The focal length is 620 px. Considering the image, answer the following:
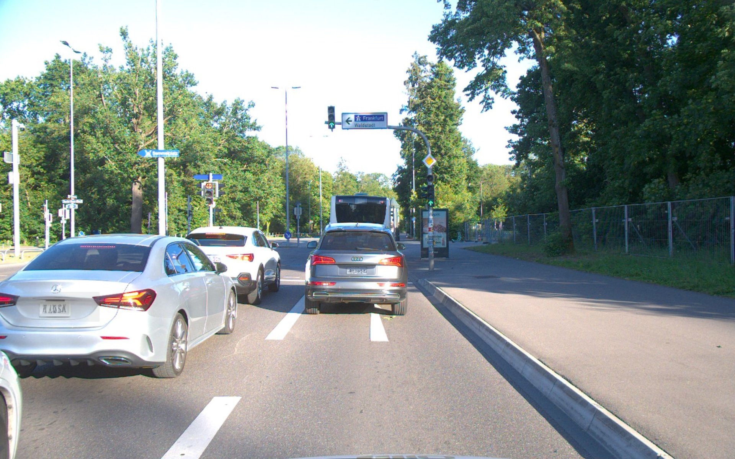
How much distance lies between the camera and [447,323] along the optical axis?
10.4 meters

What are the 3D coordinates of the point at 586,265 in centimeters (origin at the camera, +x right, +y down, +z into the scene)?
(681, 122, 1981)

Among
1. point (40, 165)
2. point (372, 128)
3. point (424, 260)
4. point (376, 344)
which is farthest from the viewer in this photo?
point (40, 165)

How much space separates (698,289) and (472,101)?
18.9 metres

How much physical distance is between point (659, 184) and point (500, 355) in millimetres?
17953

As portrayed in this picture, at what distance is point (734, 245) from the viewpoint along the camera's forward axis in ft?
55.2

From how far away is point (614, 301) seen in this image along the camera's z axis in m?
11.3

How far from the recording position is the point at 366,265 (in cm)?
1040

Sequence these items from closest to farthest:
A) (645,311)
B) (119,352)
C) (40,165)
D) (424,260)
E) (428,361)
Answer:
(119,352) < (428,361) < (645,311) < (424,260) < (40,165)

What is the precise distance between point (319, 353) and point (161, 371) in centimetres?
210

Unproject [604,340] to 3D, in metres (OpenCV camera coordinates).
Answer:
(2.81, 1.33, 7.52)

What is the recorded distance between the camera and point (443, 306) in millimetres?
12781

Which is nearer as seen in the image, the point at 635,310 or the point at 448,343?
the point at 448,343

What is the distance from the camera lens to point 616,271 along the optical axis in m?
17.2

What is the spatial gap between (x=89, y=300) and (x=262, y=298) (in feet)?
23.2

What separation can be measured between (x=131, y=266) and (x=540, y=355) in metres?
4.41

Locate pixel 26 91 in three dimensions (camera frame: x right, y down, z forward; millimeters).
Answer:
(-41116, -15111, 73201)

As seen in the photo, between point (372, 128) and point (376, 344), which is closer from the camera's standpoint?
point (376, 344)

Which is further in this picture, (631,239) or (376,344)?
(631,239)

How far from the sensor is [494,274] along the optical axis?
61.9 feet

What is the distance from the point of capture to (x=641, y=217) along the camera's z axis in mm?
25661

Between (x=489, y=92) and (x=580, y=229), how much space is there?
25.5 ft

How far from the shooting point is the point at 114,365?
6746 millimetres
